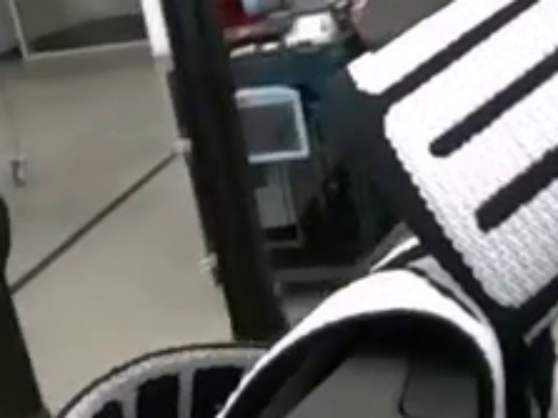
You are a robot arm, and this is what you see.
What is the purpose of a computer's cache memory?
Cache memory stores frequently used data so that the processor can retrieve it more quickly.
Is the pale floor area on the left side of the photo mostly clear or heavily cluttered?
Mostly clear.
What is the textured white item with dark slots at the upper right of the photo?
It appears to be part of a gripper, with a ribbed white surface and long dark slots.
Find out if the spot @ (x=549, y=116) is farther than 3.5 centimeters from the camera
Answer yes or no.
Yes.
The spot @ (x=549, y=116) from the surface at (x=123, y=153), distance in centimetres? Just the number.
486
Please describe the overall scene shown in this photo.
The photo shows an indoor space with a pale floor, viewed at a tilt past white and black parts in the foreground. A dark upright post stands near the middle, with a thin dark line running across the floor to its left. Behind the post is a dim, blurry area containing a pale-framed object and assorted items.
